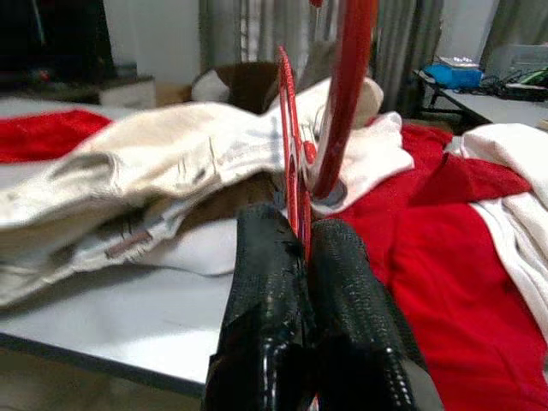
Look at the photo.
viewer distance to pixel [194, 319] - 26.5 cm
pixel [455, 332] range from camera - 21.4 cm
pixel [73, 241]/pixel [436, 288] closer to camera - pixel [436, 288]
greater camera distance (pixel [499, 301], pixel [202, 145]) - pixel [202, 145]
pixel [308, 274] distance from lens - 7.4 cm
